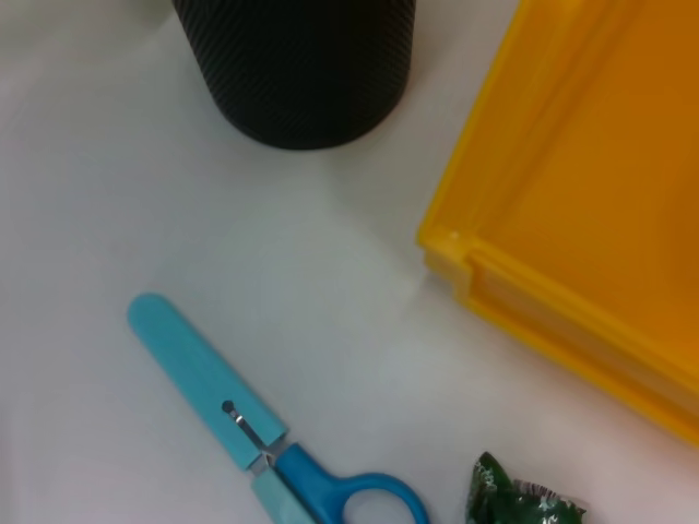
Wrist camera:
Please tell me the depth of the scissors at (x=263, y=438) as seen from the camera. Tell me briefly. About 207 millimeters.
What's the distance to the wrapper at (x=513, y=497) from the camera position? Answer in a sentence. I'd say 190 millimeters.
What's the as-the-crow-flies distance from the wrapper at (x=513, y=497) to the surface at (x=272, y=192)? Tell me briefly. Estimated: 129 millimeters.
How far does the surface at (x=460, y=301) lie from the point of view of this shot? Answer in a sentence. I'd say 203 millimeters.
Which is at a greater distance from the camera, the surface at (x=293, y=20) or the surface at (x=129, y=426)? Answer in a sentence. It would be the surface at (x=129, y=426).
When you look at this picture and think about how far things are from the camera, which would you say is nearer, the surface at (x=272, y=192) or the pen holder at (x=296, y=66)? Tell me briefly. The pen holder at (x=296, y=66).
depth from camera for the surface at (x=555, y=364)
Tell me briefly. About 217 millimeters.
